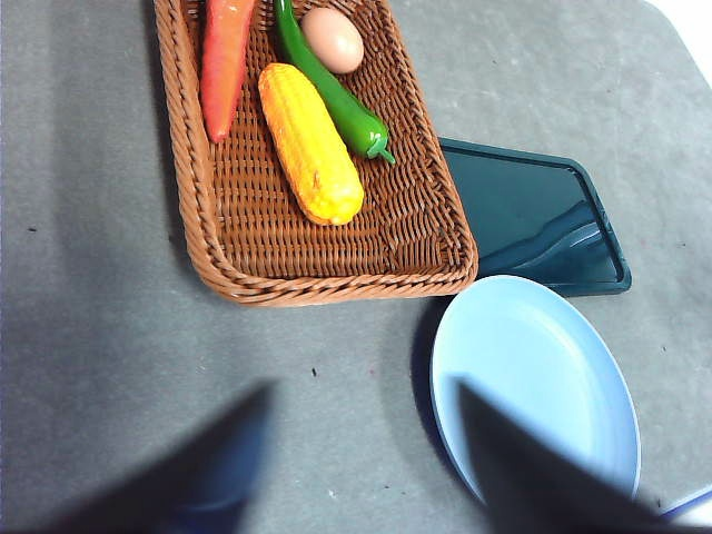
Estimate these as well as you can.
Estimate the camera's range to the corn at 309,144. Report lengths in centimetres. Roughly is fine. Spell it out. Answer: thirty-four centimetres
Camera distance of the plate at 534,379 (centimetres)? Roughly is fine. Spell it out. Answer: forty-two centimetres
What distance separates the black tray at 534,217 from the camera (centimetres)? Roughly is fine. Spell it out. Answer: fifty-one centimetres
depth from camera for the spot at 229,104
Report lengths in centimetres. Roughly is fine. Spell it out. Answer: thirty-five centimetres
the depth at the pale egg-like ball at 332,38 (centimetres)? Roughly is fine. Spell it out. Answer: forty-one centimetres
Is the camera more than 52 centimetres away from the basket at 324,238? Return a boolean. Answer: false
